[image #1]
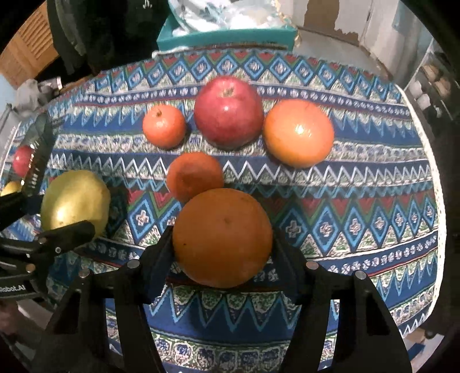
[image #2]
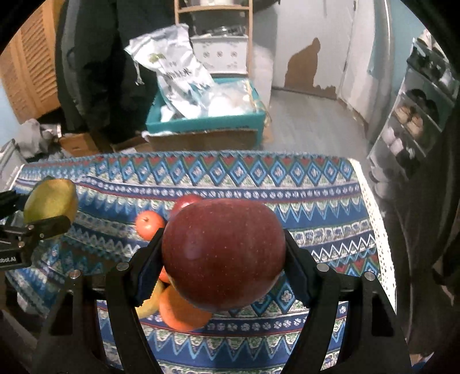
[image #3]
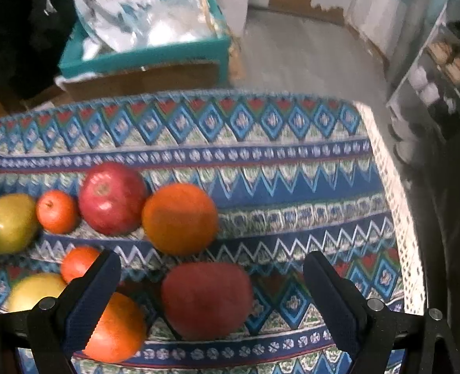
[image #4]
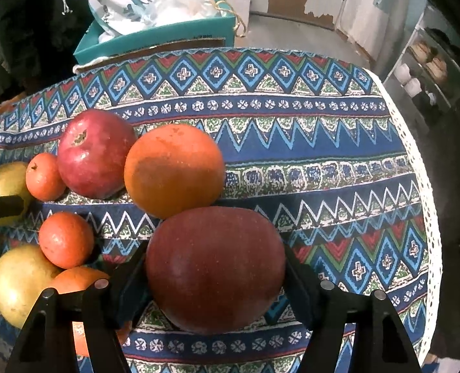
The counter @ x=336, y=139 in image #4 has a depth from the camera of 17cm.
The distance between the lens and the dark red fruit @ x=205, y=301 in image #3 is 15cm.
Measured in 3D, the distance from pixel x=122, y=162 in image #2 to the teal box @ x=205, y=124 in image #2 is 25cm.
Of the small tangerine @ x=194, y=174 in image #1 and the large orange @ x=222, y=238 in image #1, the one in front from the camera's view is the large orange.
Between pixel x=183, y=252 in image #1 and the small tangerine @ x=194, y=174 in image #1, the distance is 6cm.
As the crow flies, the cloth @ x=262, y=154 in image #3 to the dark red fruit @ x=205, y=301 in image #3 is 18cm.
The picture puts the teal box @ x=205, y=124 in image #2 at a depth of 47cm.
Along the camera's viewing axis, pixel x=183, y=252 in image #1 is 9cm out.
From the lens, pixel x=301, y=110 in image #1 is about 13cm away.
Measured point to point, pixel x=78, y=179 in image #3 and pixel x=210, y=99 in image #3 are 18cm apart.
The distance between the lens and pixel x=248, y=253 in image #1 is 9cm.
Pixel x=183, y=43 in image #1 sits 32cm from the camera.
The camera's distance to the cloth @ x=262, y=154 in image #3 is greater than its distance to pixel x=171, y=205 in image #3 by 8cm.
